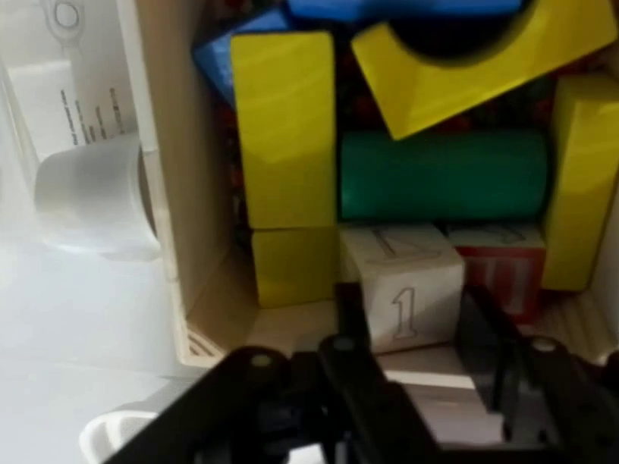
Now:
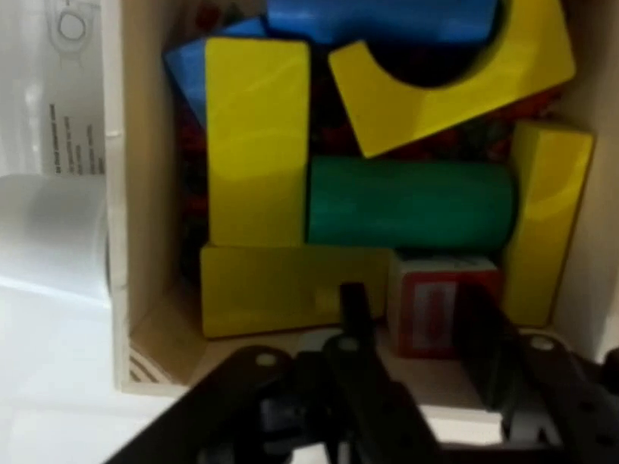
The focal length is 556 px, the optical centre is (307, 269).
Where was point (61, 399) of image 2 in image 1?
[70, 330]
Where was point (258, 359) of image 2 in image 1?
on the gripper
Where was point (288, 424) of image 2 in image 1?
on the gripper
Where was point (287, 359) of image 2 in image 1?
on the gripper
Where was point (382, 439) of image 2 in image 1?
on the gripper
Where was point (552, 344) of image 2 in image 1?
on the gripper
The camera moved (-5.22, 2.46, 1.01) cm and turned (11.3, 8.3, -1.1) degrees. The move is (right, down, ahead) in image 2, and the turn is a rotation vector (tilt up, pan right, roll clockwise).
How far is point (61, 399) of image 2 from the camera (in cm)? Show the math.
Same point in image 1: (70, 330)
Lens distortion: small
With the camera's turn undone = (70, 330) rotated by (-11.3, -8.3, 1.1) degrees = (-48, 449)
Parallax in x = -48 - 61 = -109 px
Pixels from centre = -48 - 307 = -355 px
Depth = (focal length × move right - pixels from centre × move ahead) / parallax = (556 × (-5.22) - (-355) × 1.01) / (-109) = (-2902.32 - (-358.55)) / (-109) = -2543.77 / (-109) = 23.3 cm
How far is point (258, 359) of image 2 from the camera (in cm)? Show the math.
Same point in image 1: it moves with the camera, so can't triangulate
Depth ≈ 11.7 cm
